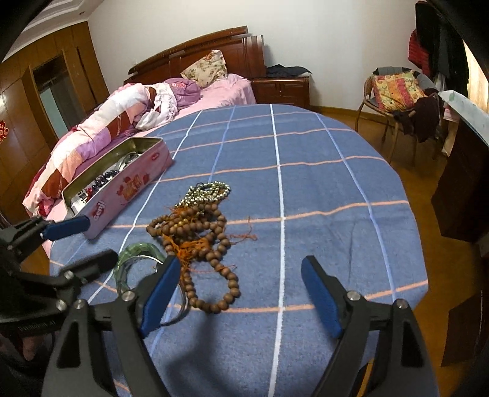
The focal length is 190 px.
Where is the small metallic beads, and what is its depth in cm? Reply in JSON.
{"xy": [211, 191], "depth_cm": 22.0}
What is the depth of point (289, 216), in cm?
17.6
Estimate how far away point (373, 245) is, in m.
0.125
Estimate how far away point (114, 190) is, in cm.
22.6
